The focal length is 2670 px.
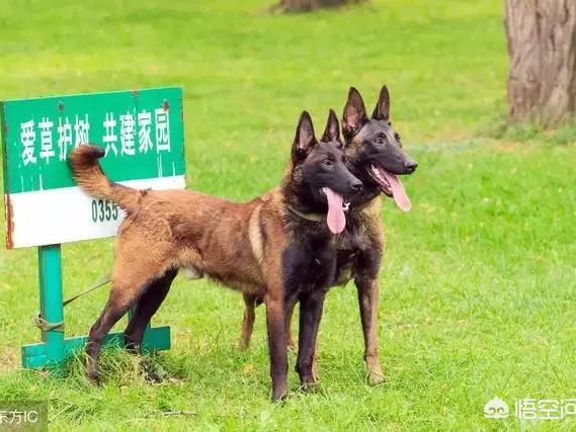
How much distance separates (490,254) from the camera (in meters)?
19.9

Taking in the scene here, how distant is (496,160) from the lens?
81.2ft

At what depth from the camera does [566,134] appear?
2600cm

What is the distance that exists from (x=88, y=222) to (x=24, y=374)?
1.00 m

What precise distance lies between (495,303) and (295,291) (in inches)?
149

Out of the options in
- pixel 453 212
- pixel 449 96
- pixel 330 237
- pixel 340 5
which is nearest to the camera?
pixel 330 237

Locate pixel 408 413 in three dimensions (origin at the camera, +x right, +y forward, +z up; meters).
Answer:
(0.58, 12.84, -0.95)

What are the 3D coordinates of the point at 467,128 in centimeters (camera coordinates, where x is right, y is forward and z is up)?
(203, 3023, 99)

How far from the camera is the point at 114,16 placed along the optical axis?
52.2m

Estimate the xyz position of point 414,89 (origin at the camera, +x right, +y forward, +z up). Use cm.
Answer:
(175, 3684, 175)

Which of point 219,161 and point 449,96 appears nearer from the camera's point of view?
point 219,161

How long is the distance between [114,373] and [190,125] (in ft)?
57.5

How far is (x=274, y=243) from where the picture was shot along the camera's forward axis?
45.0ft

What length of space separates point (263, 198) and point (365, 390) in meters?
1.28

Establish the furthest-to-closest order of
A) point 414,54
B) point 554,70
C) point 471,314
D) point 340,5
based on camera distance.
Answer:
1. point 340,5
2. point 414,54
3. point 554,70
4. point 471,314

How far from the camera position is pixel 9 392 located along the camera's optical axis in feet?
44.2

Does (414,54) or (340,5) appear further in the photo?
(340,5)

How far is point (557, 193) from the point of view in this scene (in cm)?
2225

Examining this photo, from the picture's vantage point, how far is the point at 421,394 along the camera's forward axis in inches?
531

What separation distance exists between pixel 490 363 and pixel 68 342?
228 cm

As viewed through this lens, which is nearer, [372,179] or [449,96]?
[372,179]

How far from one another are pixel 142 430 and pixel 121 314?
183 cm

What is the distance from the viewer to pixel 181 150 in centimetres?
1495
